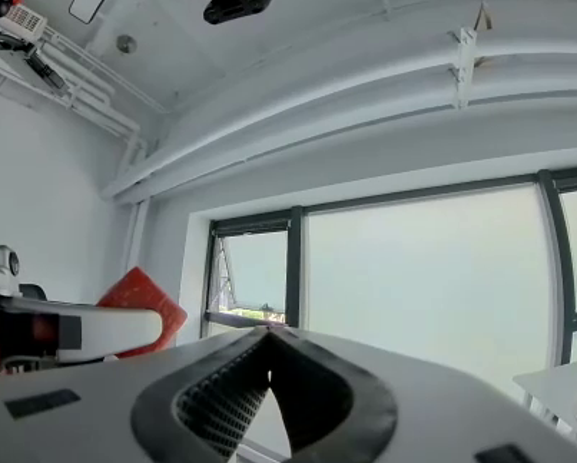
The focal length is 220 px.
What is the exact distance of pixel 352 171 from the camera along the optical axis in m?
1.15

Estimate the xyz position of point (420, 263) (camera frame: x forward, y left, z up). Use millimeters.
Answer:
(1190, -777, -192)

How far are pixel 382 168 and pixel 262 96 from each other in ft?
2.31

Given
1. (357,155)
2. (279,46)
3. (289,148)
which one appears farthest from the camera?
(279,46)

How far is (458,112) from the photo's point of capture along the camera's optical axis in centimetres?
85.6

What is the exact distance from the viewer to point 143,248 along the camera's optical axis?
2.00 metres

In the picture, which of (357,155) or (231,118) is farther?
(357,155)

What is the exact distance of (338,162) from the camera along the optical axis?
120.2cm

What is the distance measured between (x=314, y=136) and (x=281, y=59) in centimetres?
103.0

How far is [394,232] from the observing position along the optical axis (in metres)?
1.30

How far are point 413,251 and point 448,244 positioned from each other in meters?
0.21

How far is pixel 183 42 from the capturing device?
146.1 cm

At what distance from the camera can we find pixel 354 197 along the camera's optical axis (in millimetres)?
1369

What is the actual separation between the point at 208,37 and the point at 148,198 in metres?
1.70

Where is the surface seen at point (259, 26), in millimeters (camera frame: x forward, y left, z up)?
(1382, 206, 1735)

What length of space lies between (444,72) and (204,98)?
2194 millimetres

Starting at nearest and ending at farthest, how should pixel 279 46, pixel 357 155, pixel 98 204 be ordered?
pixel 357 155, pixel 279 46, pixel 98 204

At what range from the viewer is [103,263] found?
183.2cm

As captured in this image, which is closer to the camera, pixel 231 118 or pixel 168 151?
pixel 231 118

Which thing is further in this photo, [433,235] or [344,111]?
[433,235]

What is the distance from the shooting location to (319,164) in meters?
1.26

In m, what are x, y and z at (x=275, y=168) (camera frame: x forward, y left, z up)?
(1.419, 0.084, 0.426)

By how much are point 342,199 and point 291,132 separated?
1.924 feet
